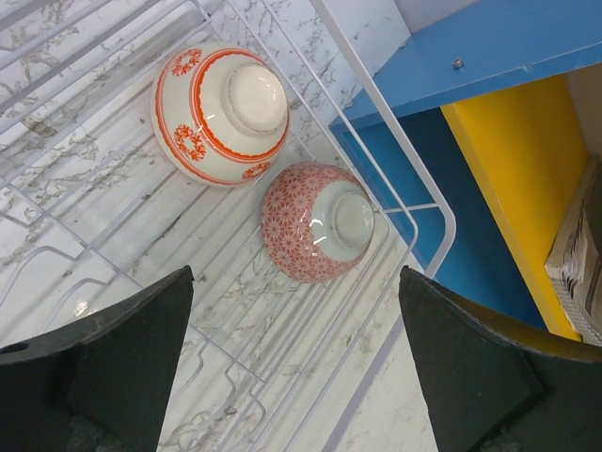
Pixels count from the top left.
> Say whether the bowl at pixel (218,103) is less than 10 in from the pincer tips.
Yes
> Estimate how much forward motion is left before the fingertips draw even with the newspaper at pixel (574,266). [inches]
5.0 in.
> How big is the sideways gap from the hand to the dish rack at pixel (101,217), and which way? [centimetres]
Roughly 14.6 cm left.
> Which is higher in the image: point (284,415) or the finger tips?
The finger tips are higher in the image.
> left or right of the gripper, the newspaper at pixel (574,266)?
I'd say right.
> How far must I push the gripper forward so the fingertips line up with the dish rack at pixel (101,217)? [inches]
About 4.1 in along the axis.
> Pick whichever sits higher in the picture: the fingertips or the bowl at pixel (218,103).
The bowl at pixel (218,103) is higher in the picture.
